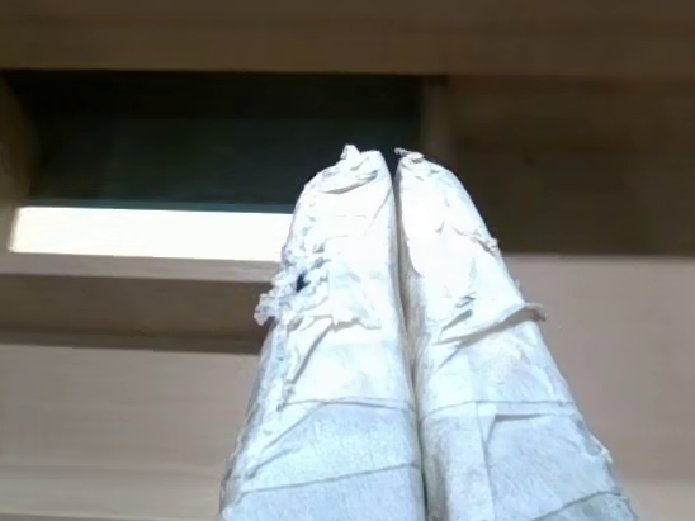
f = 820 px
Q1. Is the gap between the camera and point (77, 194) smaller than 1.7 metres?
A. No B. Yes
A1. B

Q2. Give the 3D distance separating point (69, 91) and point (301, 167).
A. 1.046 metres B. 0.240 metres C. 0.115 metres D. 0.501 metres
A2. B

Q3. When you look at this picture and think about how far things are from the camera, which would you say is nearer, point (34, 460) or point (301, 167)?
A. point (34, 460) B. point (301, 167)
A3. A

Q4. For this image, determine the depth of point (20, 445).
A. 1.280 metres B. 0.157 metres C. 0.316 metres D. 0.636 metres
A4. D

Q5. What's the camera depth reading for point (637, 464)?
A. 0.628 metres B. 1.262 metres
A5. A

